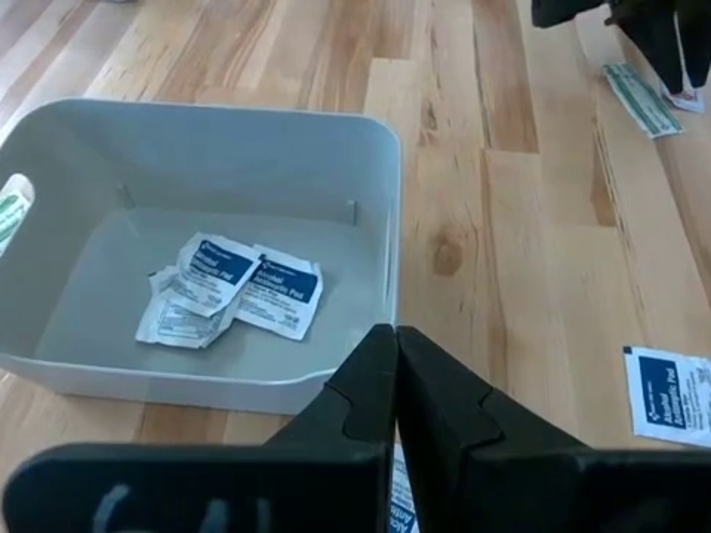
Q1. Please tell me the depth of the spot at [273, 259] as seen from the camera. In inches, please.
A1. 11.2

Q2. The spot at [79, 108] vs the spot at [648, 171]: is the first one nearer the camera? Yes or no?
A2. Yes.

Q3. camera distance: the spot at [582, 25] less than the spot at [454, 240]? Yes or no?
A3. No.

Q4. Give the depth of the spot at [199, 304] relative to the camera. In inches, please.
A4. 10.4

